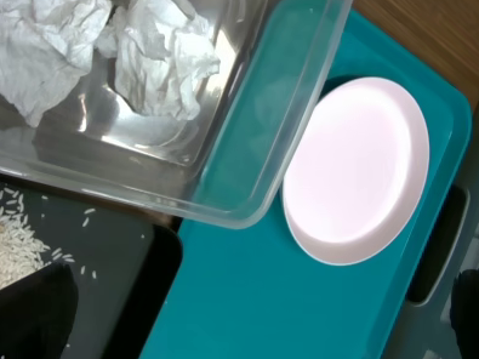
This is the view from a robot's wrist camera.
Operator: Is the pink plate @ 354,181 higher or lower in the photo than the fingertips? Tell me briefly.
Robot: In the photo, the pink plate @ 354,181 appears higher than the fingertips.
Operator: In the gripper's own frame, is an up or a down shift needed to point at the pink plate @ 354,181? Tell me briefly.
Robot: Move down.
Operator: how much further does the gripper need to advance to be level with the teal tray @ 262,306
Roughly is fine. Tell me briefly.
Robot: 201 mm in the pointing direction.
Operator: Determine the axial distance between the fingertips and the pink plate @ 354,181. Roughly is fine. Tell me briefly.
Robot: Looks like 281 mm.
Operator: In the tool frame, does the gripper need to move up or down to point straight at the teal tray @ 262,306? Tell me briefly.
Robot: Shift down.
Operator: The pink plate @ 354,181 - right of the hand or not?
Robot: yes
